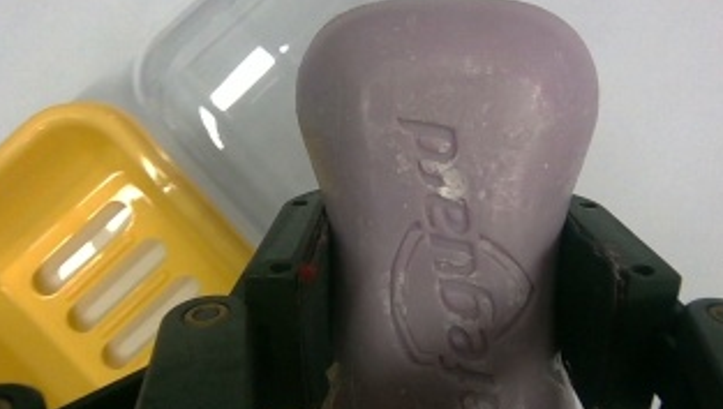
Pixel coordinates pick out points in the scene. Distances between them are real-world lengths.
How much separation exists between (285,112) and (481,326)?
135 mm

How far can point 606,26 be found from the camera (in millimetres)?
184

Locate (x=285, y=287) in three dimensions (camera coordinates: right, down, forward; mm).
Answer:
(-10, 11, 68)

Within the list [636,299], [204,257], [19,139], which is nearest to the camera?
[636,299]

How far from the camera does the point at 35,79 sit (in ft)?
0.624

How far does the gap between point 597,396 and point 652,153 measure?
0.475ft

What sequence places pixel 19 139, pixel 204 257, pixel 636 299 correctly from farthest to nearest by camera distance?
pixel 204 257
pixel 19 139
pixel 636 299

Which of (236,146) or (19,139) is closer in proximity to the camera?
(19,139)

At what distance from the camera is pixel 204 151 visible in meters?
0.188

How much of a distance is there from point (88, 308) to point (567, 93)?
17.3 cm

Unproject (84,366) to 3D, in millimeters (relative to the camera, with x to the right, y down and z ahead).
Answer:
(-96, 56, 178)

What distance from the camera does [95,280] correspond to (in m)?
0.180

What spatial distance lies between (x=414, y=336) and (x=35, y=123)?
13.6cm

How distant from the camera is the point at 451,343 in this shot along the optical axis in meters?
0.071

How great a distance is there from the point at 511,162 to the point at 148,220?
144 millimetres

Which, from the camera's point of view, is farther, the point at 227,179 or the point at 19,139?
the point at 227,179

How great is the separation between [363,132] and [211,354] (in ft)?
0.114

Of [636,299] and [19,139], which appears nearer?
[636,299]

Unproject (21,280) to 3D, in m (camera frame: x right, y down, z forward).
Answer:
(-0.116, 0.026, 0.177)

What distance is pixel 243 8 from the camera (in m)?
0.187

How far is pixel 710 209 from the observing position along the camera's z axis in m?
0.183

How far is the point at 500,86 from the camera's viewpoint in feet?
0.221

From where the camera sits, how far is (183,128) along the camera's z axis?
18.8 cm
